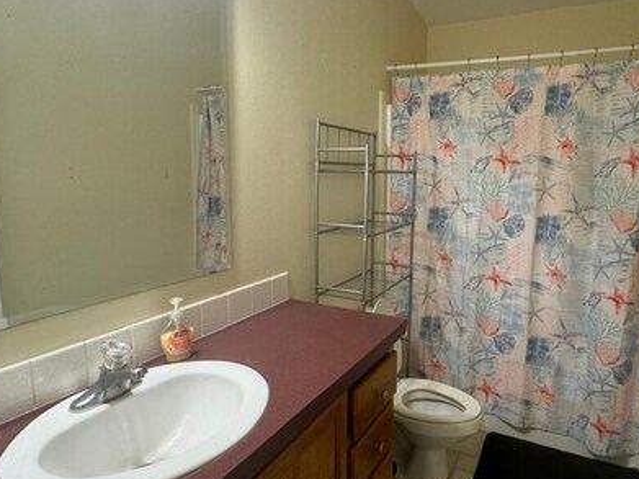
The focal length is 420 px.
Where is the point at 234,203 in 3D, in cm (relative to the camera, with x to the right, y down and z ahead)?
(-26, -11, 135)

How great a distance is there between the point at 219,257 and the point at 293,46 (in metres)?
0.81

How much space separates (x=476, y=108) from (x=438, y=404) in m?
1.42

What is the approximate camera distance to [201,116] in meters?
1.22

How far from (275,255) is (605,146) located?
1.51 meters

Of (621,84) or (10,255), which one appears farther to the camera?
(621,84)

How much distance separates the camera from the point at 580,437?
191 centimetres

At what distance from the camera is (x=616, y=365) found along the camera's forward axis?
5.82ft

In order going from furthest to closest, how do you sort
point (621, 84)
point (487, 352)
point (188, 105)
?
point (487, 352) > point (621, 84) > point (188, 105)

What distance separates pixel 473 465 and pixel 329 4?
7.05 feet

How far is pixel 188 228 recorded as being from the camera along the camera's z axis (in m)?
1.23

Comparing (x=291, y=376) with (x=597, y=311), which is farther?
(x=597, y=311)

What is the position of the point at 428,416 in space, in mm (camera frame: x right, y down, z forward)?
(455, 717, 1673)

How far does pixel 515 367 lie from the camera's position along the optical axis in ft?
6.64

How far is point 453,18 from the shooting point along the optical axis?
2.60m

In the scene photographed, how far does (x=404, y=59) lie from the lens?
2.42m

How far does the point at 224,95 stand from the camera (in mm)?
1278

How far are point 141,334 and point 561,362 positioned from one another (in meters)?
1.85

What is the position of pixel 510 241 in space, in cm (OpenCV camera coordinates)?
(95, 1, 195)

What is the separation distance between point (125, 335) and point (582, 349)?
6.26 feet

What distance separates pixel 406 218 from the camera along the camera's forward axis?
7.32ft

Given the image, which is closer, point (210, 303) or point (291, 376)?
point (291, 376)

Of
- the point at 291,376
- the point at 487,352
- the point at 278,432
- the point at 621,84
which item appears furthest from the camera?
the point at 487,352
